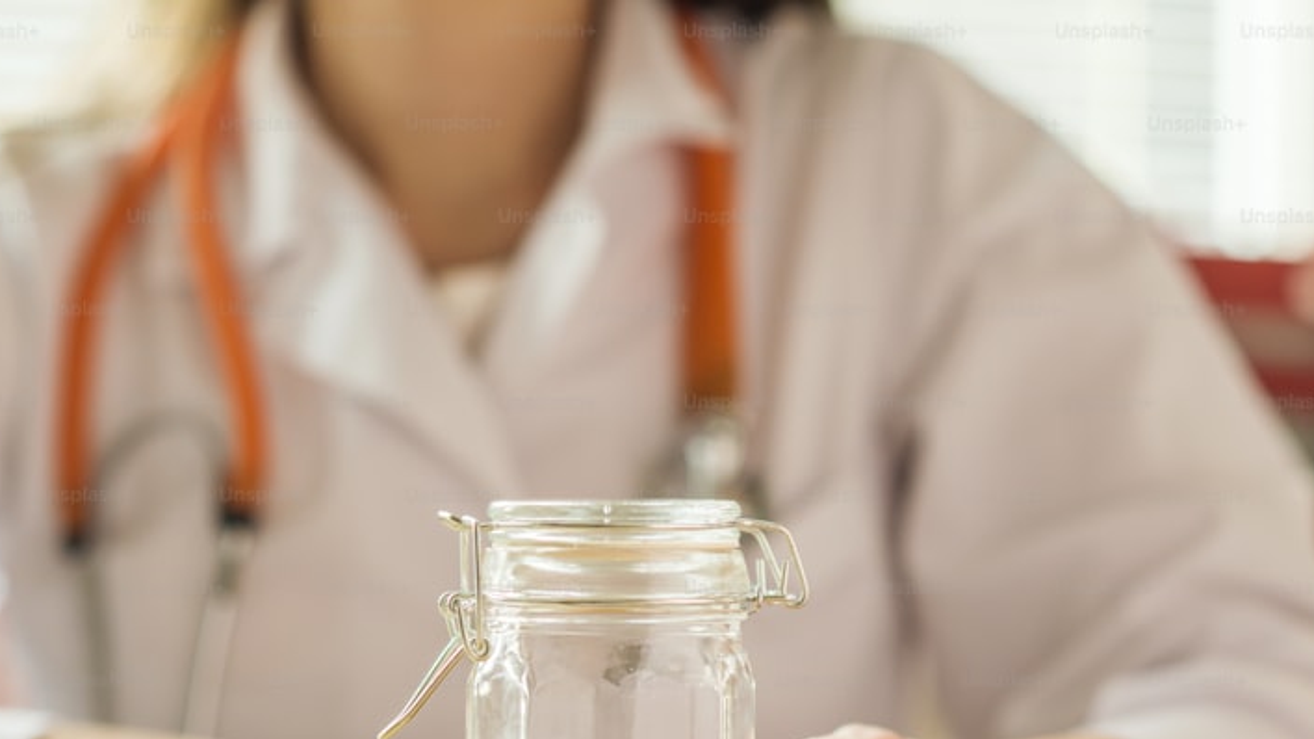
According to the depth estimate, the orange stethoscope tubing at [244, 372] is 45.8 in from the camera.
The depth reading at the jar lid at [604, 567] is 29.0 in.
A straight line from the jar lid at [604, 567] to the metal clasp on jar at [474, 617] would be 1.7 in long.
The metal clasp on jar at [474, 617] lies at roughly 30.1 in from the camera.
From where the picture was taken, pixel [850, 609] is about 46.4 in away.
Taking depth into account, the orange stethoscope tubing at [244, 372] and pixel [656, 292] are 6.6 in apart.
